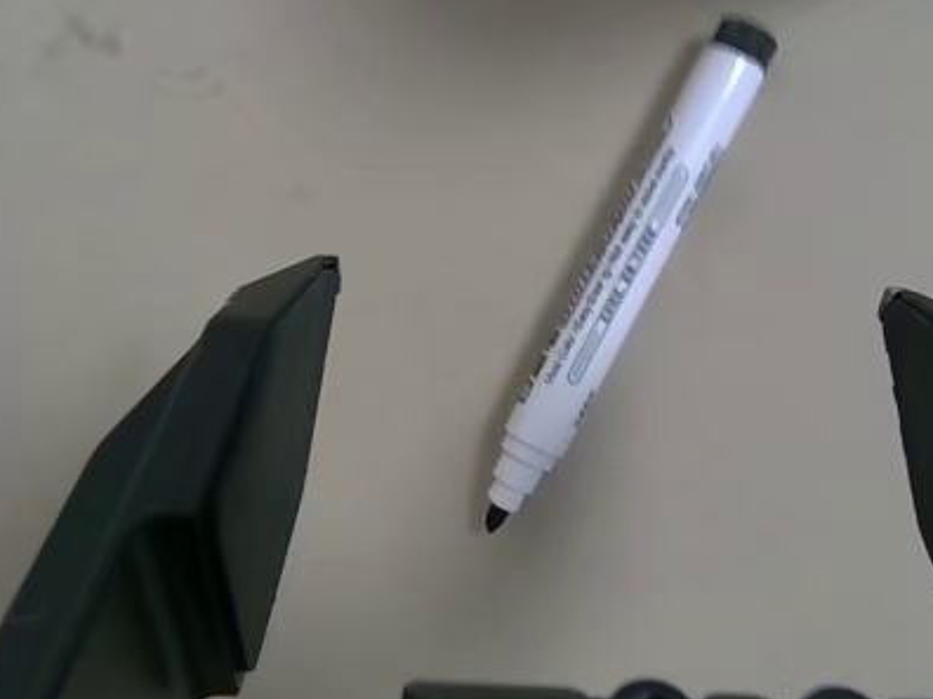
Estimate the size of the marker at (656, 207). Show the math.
Actual size: about 11.6 cm
Opposite edges: (486, 526), (754, 26)
Size in the image = sqrt((754 - 486)^2 + (526 - 26)^2) = 567 px
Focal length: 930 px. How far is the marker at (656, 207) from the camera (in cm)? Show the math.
Distance from the camera = focal length * actual size / size in the image = 930 * 11.6 / 567 = 19.0 cm
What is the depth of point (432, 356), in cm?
19.9
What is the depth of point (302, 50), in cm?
21.4
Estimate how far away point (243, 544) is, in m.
0.080
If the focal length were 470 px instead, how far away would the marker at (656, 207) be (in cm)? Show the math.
Distance from the camera = focal length * actual size / size in the image = 470 * 11.6 / 567 = 9.6 cm
